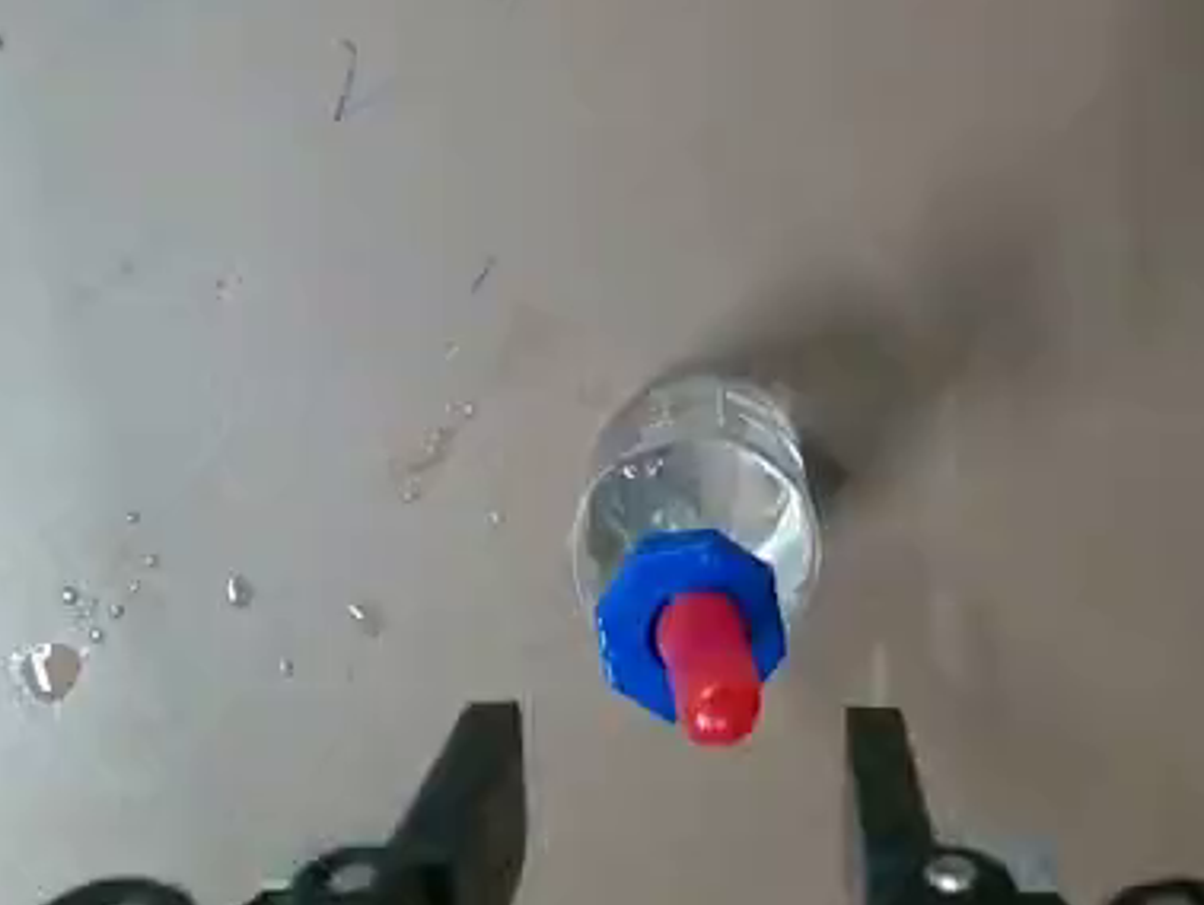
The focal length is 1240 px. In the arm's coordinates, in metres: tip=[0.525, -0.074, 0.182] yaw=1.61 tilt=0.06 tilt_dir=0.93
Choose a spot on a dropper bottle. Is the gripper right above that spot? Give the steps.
Dropper bottle: pixel (695, 556)
Going straight down, the gripper lands at: (691, 564)
Gap right in the image ≈ 0.000 m
Gap up in the image ≈ 0.001 m
Image right, in the arm's axes = (cos(yaw), sin(yaw)) = (cos(1.61), sin(1.61)) = (-0.039, 0.999)
Image up, in the arm's axes = (-sin(yaw), cos(yaw)) = (-0.999, -0.039)
Move = gap right * image right + gap up * image up = 0.000 * (-0.039, 0.999) + 0.001 * (-0.999, -0.039) = (-0.001, 0.000) m
New position = tip + move = (0.525, -0.074) + (-0.001, 0.000) = (0.524, -0.074) m
Distance to move = sqrt((-0.001)^2 + 0.000^2) = 0.001 m
Lined up (within 0.02 m)? 0.001 < 0.02, so yes
